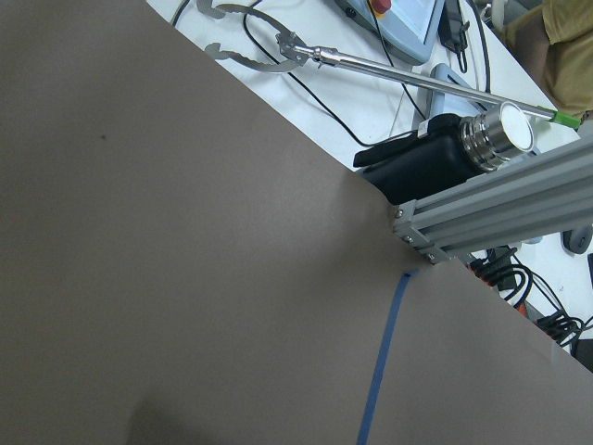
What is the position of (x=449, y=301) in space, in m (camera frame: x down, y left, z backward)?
(0.079, -0.157, -0.440)

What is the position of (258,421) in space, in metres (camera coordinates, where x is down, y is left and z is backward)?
(0.133, 0.026, -0.289)

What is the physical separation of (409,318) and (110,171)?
0.928ft

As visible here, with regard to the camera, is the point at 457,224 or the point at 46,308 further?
the point at 457,224

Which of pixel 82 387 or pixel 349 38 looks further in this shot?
pixel 349 38

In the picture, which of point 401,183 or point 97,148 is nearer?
point 97,148

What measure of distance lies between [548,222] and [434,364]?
16.5 centimetres

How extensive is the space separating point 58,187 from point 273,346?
0.177 m

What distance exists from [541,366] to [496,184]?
29.1 cm

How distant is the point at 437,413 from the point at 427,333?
70 mm

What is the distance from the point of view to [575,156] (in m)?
0.294

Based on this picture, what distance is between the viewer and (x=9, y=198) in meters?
0.243

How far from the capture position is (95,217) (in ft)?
0.875

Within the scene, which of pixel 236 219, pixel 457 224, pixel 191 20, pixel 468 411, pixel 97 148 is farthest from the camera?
pixel 191 20

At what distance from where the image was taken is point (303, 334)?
33.0 centimetres

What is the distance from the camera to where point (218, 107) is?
34.0 cm

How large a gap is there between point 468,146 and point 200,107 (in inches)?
8.99

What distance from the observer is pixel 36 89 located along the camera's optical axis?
0.266 m

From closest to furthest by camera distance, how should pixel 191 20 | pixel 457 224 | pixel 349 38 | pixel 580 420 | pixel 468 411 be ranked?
pixel 457 224
pixel 468 411
pixel 191 20
pixel 580 420
pixel 349 38

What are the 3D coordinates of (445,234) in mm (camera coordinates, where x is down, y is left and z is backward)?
(9, -133, -386)

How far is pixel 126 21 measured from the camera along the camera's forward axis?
1.026 ft

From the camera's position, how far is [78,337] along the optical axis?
244 millimetres

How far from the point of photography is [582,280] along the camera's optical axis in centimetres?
84.4
